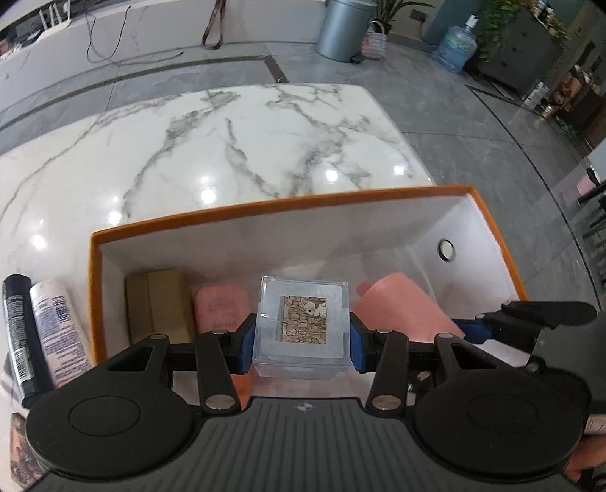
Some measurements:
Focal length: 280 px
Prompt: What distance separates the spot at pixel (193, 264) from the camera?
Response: 18.8 centimetres or so.

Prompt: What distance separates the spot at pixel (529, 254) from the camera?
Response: 99.7 centimetres or so.

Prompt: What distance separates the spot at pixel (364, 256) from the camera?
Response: 29.1 centimetres or so.

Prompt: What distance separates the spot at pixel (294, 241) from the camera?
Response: 21.5 centimetres or so.

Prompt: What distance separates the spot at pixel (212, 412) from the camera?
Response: 5.6 centimetres or so.

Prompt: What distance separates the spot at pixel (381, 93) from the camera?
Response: 122.9 centimetres or so.

